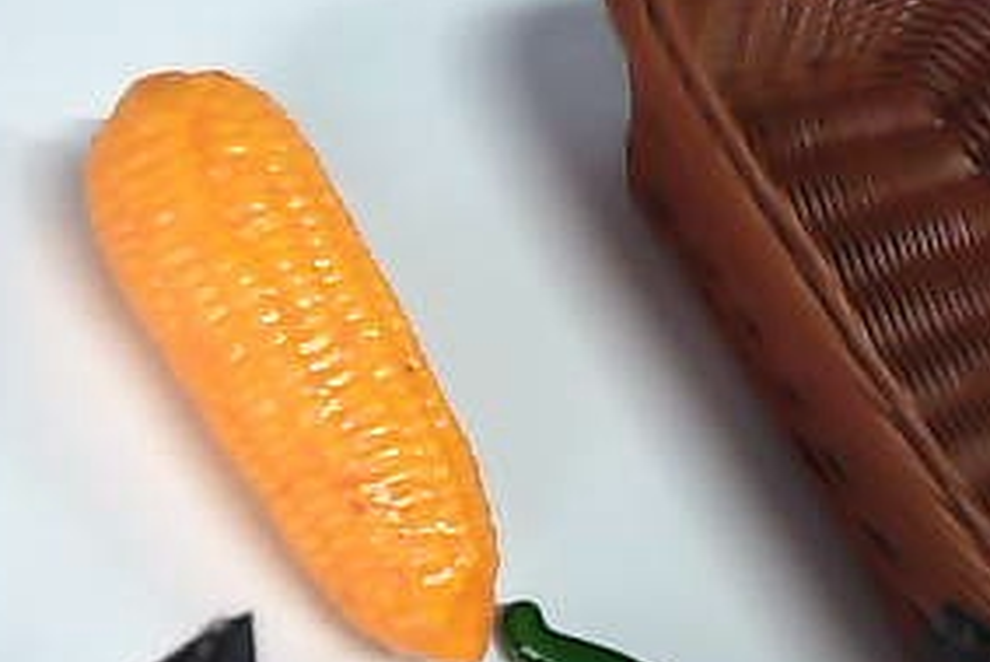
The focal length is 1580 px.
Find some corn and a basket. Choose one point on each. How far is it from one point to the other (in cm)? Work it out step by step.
Corn: pixel (236, 253), depth ≈ 30.7 cm
Basket: pixel (928, 183), depth ≈ 47.6 cm
Difference in the image plane ≈ 17.2 cm
Depth difference = 47.6 − 30.7 = 16.9 cm
Straight-line distance = √(difference in the image plane² + depth difference²) = √(17.2² + 16.9²) = 24.1 cm
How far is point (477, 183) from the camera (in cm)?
41.2
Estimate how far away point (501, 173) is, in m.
0.42
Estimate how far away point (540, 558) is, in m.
0.36
